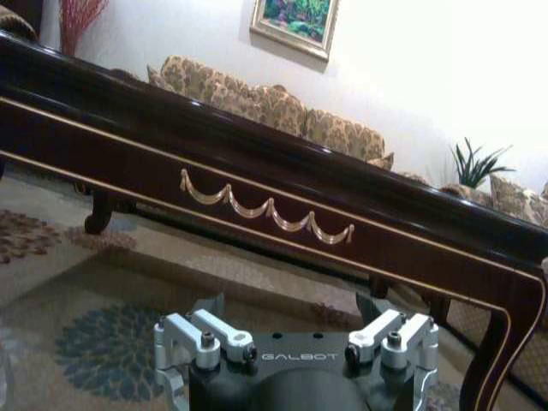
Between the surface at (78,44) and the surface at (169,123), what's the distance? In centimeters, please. Approximately 252.1 centimetres.
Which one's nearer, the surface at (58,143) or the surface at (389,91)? The surface at (58,143).
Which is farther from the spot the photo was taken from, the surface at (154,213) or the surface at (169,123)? The surface at (154,213).
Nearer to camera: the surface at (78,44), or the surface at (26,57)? The surface at (26,57).
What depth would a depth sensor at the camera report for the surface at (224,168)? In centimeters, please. Approximately 68.9 centimetres.
